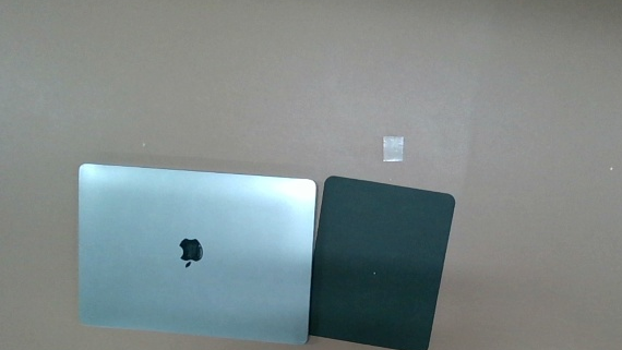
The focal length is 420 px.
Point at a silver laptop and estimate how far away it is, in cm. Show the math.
Position in the image: (188, 252)
Edge pixels: (79, 245), (311, 262)
Span in the image = sqrt((311 - 79)**2 + (262 - 245)**2) = 233 px
True span ~ 30.3 cm
Depth = focal length * true span / span in the image = 420 * 30.3 / 233 = 54.6 cm
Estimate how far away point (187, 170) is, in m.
0.524
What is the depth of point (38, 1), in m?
0.519
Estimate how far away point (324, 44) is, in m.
0.508
